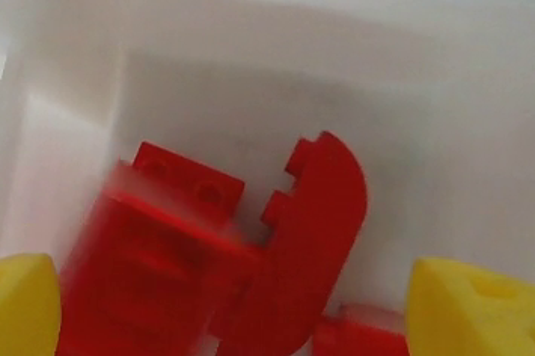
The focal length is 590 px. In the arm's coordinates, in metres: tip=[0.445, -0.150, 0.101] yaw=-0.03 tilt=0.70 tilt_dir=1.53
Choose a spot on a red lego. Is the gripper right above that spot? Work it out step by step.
Red lego: pixel (314, 219)
Where the gripper would land: (232, 260)
Error right in the image: about 0.020 m
Error up in the image: about 0.011 m
Image right, in the arm's axes = (cos(yaw), sin(yaw)) = (cos(-0.03), sin(-0.03)) = (1.000, -0.030)
Image up, in the arm's axes = (-sin(yaw), cos(yaw)) = (0.030, 1.000)
Move = error right * image right + error up * image up = 0.020 * (1.000, -0.030) + 0.011 * (0.030, 1.000) = (0.020, 0.010) m
Goal = tip + move = (0.445, -0.150) + (0.020, 0.010) = (0.465, -0.140) m
Distance to move = sqrt(0.020^2 + 0.010^2) = 0.022 m
Lined up (within 0.02 m)? 0.022 >= 0.02, so no
